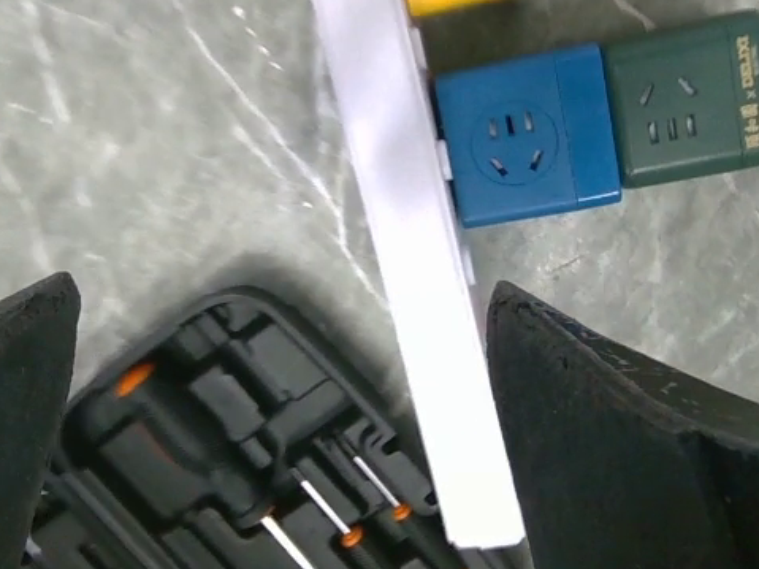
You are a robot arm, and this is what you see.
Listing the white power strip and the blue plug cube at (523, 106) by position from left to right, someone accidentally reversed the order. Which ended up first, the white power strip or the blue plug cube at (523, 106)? The blue plug cube
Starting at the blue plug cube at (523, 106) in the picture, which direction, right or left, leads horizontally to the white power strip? Left
